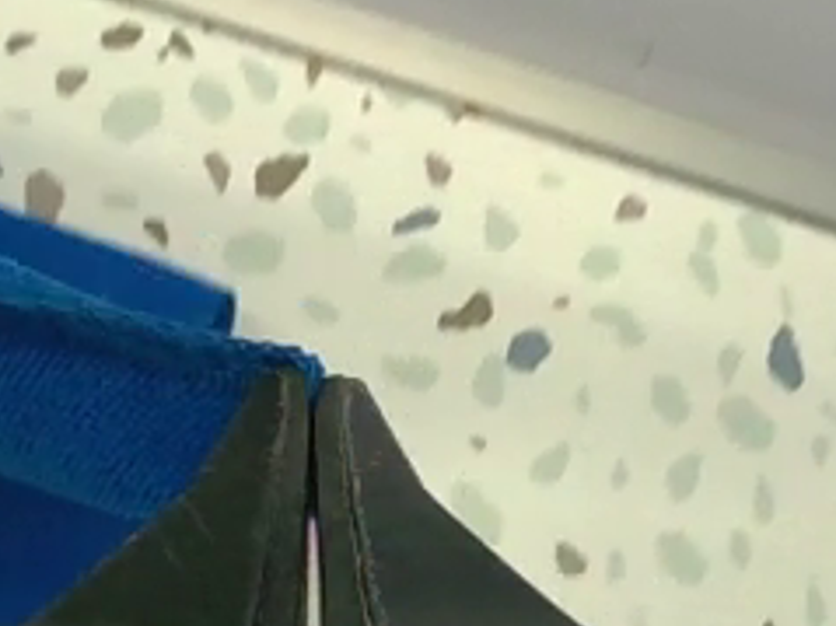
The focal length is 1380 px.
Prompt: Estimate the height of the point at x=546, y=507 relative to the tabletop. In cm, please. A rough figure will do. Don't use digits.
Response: Zero centimetres.

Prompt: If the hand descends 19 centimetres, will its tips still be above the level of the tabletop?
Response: Yes.

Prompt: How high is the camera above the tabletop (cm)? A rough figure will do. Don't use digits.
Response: Thirty-nine centimetres.

